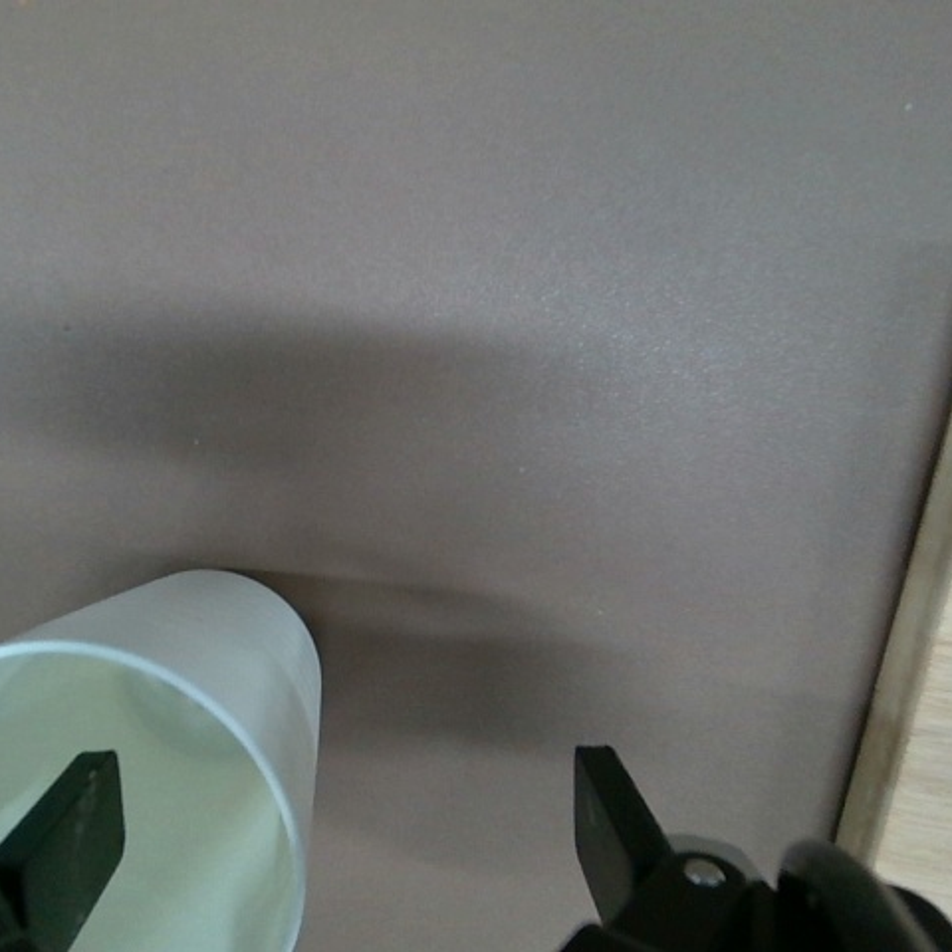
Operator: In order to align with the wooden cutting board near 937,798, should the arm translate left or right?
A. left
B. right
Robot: B.
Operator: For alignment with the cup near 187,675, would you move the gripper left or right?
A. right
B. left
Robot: B.
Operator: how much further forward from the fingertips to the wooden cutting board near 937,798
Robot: 0.4in.
